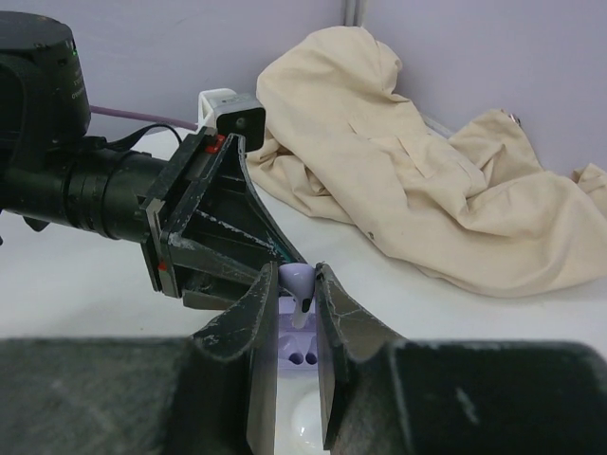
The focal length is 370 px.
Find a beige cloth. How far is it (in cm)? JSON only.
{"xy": [467, 206], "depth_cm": 41.6}
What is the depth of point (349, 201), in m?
0.427
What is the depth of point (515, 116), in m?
0.498
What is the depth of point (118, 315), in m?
0.360
